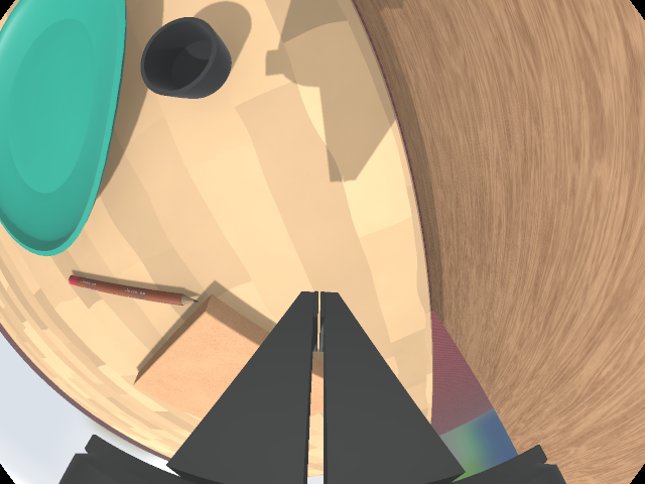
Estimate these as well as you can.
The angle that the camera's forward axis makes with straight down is 28 degrees.
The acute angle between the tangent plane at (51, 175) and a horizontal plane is 0 degrees.
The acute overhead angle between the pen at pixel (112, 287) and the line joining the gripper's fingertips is 6 degrees.
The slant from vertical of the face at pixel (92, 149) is 66 degrees.
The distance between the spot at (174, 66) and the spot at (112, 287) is 17.7 centimetres.
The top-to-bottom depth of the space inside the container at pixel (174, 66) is 3.0 centimetres.
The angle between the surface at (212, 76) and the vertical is 0 degrees.
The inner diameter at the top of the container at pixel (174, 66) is 3.6 centimetres.
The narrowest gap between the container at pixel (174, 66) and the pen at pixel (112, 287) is 13.9 centimetres.
